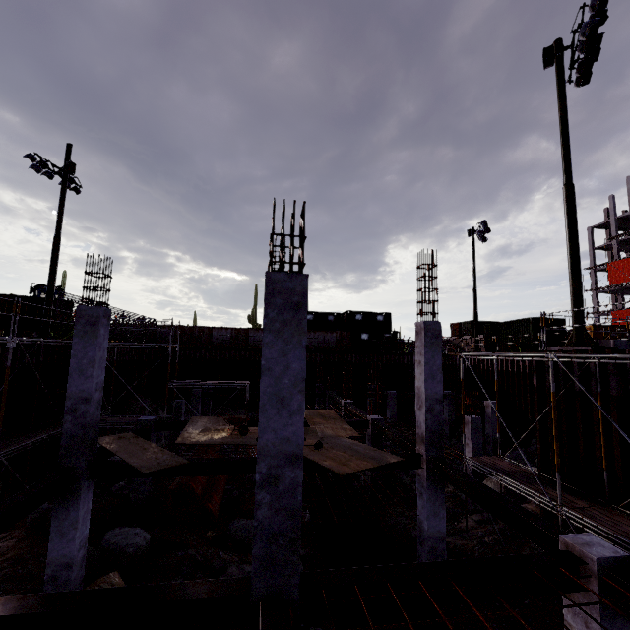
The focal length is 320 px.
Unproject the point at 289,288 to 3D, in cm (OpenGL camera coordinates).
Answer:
(-35, 36, -438)

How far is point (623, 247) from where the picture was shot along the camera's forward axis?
55.5 metres

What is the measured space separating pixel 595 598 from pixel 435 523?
203 inches

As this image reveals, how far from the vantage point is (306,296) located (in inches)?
173

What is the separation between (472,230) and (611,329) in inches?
556

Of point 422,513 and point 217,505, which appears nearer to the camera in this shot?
point 422,513

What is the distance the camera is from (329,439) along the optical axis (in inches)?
438

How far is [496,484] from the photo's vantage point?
13.7m

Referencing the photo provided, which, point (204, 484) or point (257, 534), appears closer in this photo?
point (257, 534)

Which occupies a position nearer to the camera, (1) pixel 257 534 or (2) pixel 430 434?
(1) pixel 257 534

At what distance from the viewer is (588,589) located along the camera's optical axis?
4383 millimetres

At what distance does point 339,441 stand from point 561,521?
6.26m

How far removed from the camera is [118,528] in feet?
35.4

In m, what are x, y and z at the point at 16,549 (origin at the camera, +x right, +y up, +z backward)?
(-9.58, -7.53, -10.10)

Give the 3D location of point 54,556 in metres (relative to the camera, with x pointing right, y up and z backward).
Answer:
(-6.42, -5.96, -7.77)

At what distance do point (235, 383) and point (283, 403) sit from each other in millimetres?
13450

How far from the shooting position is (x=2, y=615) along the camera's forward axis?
11.7 ft

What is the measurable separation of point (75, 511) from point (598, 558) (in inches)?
427

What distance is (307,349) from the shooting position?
34125mm

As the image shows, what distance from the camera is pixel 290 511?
405cm

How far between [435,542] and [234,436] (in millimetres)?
7018

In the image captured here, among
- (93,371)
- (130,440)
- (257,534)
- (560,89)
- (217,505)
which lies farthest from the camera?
(217,505)

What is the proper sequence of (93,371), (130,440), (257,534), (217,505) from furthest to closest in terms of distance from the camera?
(217,505) → (130,440) → (93,371) → (257,534)
